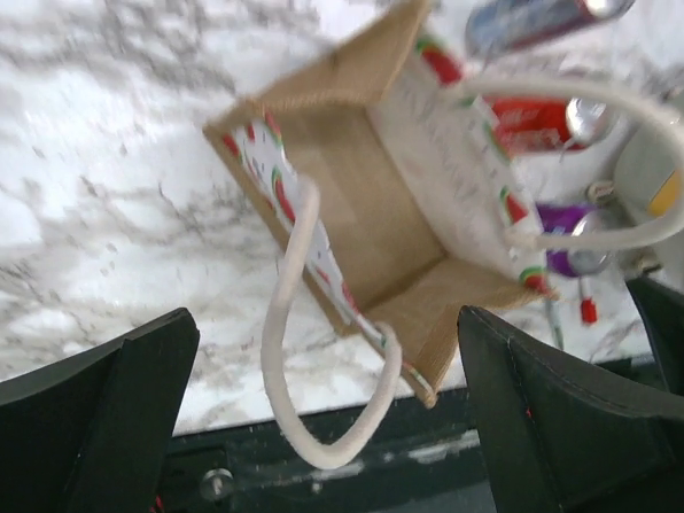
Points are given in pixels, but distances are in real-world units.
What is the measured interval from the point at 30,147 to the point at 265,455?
1.056 feet

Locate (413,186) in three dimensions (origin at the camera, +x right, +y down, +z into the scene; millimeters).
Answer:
(64, -62, 401)

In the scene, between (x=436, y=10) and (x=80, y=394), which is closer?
(x=80, y=394)

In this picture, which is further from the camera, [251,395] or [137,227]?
[251,395]

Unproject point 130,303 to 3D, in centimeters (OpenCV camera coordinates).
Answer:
(-17.0, 3.8, 36.1)

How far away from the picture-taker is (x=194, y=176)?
0.36m

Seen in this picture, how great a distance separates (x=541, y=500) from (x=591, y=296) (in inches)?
20.07

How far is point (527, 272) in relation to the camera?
0.32 metres

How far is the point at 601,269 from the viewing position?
373mm

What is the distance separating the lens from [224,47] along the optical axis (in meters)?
0.35

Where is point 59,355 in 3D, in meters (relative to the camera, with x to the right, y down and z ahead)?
(-0.221, 0.077, 0.350)

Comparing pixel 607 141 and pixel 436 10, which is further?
pixel 607 141

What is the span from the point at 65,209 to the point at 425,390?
11.38 inches

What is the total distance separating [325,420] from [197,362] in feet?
0.45

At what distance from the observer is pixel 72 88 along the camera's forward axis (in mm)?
323

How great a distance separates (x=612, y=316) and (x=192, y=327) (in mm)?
558

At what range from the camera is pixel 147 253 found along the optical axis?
1.176 feet

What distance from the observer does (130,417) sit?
103 millimetres

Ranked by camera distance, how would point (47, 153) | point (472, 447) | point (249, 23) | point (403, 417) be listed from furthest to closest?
point (472, 447), point (403, 417), point (249, 23), point (47, 153)

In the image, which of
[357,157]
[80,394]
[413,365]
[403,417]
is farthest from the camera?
[403,417]

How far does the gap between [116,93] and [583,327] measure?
0.54m

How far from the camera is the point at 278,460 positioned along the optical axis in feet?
1.41

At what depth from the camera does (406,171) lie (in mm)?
396
